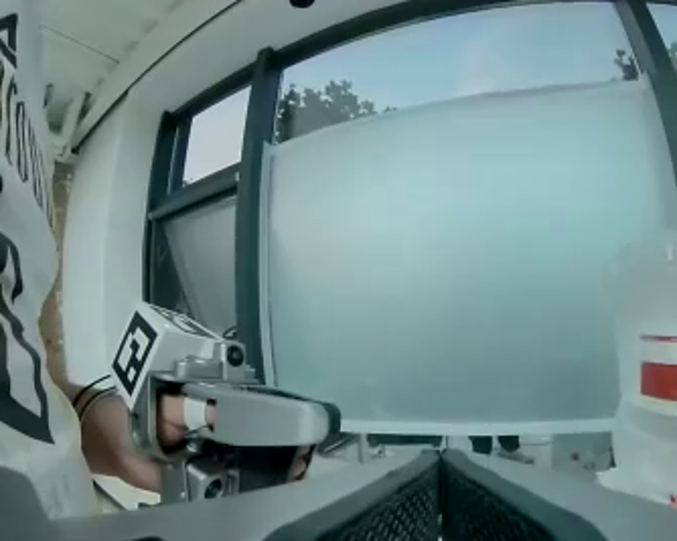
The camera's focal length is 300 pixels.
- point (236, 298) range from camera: 1.404 m
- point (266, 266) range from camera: 1.436 m
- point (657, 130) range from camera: 0.632 m
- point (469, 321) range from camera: 0.944 m
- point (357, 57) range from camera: 1.349 m
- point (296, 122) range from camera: 1.490 m
